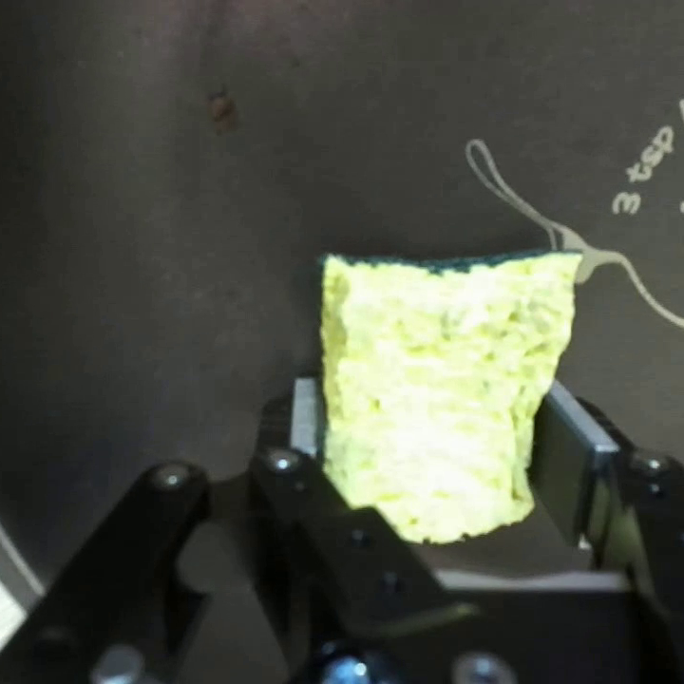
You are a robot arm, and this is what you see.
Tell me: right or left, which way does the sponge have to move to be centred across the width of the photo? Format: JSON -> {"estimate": "left"}
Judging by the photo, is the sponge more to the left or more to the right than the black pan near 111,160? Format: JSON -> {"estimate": "right"}
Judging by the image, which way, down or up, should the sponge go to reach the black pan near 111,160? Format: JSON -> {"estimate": "up"}
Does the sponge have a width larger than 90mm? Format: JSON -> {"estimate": false}
